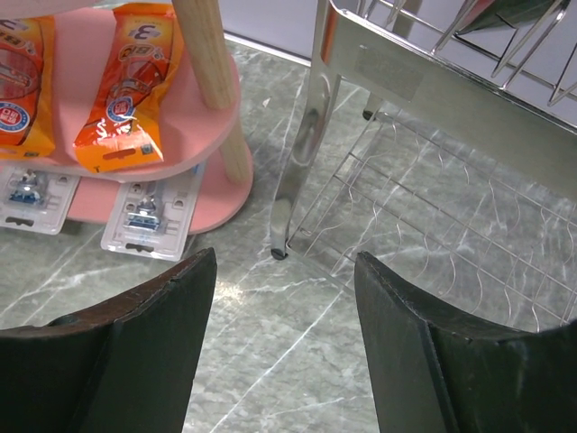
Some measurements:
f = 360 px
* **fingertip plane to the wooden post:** 6.6 in
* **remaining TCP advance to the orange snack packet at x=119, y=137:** 5.7 in
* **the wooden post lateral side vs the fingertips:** left
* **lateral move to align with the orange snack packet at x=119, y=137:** left: 5.3 in
